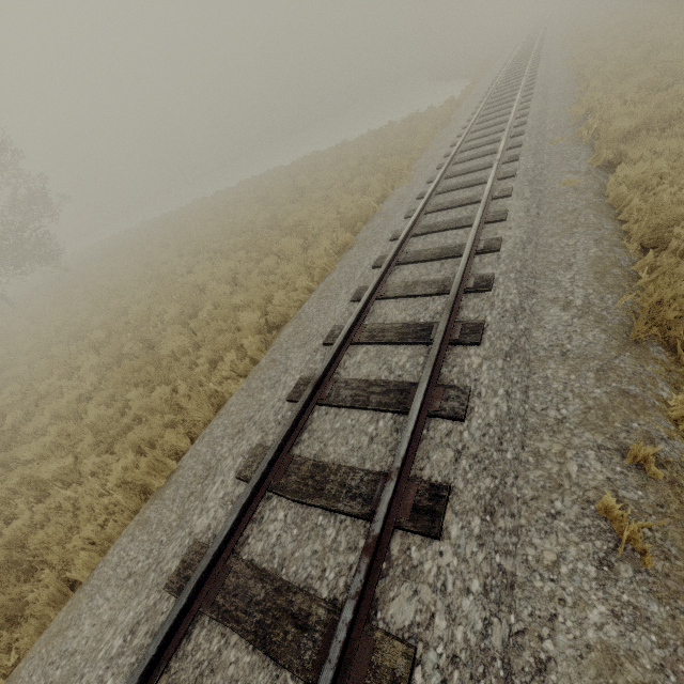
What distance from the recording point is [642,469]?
9.56 ft

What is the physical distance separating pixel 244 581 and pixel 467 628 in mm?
1951

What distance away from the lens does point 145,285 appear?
14.6 m

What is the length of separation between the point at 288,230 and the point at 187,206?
2515cm

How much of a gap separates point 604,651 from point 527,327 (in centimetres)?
331

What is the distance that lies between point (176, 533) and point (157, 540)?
325 millimetres

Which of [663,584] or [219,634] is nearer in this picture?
[663,584]

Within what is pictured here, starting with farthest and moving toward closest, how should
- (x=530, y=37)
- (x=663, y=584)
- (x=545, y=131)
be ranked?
1. (x=530, y=37)
2. (x=545, y=131)
3. (x=663, y=584)

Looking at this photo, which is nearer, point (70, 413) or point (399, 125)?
point (70, 413)

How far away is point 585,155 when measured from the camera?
8281 millimetres

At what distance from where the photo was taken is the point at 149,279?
15.4 meters

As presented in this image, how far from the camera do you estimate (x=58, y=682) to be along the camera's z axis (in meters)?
3.29

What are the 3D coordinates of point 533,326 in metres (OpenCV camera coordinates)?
(2.56, -0.21, 4.57)

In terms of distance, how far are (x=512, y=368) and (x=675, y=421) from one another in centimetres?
150

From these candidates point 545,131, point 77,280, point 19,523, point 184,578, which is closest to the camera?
point 184,578

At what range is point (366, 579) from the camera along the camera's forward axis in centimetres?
268

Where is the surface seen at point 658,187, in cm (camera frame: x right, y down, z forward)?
(597, -291, 644)

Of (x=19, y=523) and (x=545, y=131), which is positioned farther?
(x=545, y=131)

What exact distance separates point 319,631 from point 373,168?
1548 centimetres

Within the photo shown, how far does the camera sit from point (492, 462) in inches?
129

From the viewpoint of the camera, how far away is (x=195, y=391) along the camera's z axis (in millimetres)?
6527
